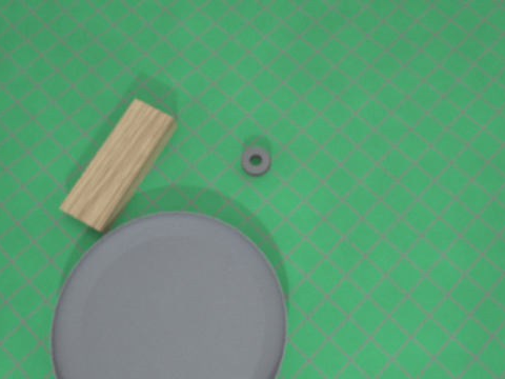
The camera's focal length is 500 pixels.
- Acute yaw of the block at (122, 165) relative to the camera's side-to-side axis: 61 deg
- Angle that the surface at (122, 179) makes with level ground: 1 deg
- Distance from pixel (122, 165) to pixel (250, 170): 10.0 cm
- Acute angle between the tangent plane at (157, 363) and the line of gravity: 90 deg
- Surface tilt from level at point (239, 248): 22 deg
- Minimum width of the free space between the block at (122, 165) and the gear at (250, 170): 6.2 cm
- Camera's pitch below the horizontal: 72 deg
